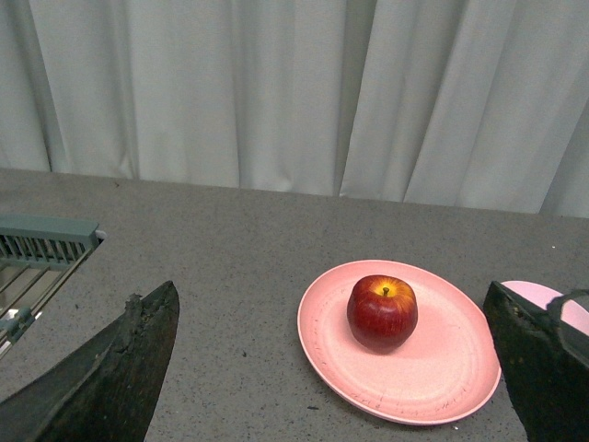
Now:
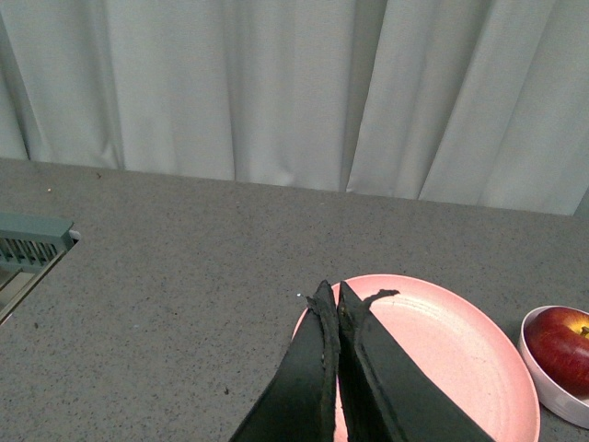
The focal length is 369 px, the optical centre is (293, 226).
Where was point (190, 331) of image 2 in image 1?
[210, 308]
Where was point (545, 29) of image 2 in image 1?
[501, 56]
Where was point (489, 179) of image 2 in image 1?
[464, 182]
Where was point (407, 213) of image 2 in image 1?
[393, 213]
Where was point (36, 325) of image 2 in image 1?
[76, 306]
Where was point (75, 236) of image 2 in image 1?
[101, 235]
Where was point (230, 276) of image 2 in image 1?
[241, 265]
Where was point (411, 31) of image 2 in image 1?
[392, 57]
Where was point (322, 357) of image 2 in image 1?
on the gripper
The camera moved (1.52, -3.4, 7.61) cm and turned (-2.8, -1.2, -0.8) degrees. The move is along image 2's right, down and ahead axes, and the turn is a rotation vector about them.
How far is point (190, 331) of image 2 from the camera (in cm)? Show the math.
In image 1: (210, 308)
Lens distortion: small
Corrected for the turn = (210, 308) rotated by (2.8, 1.2, 0.8) degrees = (218, 288)
Disparity in y = 288 - 331 = -43 px
Pixels from centre = 288 - 226 = 62 px
Depth = (focal length * move down - pixels from centre * move ahead) / disparity = (369 * (-3.4) - 62 * 7.61) / (-43) = (-1254.6 - 471.82) / (-43) = -1726.42 / (-43) = 40.1 cm
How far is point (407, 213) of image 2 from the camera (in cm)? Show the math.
In image 1: (393, 213)
Lens distortion: small
Corrected for the turn = (393, 213) rotated by (2.8, 1.2, 0.8) degrees = (402, 196)
Disparity in y = 196 - 213 = -17 px
Pixels from centre = 196 - 226 = -30 px
Depth = (focal length * move down - pixels from centre * move ahead) / disparity = (369 * (-3.4) - (-30) * 7.61) / (-17) = (-1254.6 - (-228.3)) / (-17) = -1026.3 / (-17) = 60.4 cm
